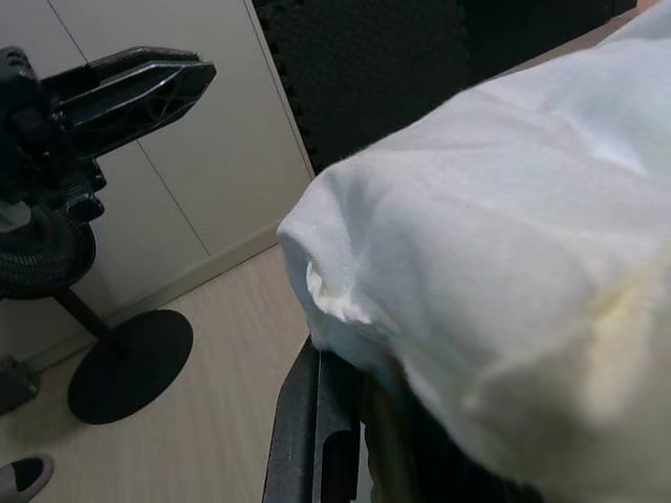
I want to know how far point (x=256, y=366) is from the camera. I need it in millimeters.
862mm or so.
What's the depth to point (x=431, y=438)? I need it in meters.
Point (x=431, y=438) sits about 0.067m away.
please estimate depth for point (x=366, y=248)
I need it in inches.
Depth: 2.6in.
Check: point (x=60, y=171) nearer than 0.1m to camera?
No
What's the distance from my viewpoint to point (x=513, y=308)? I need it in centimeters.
Somewhere near 5.4cm.
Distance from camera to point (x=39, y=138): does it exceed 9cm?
Yes
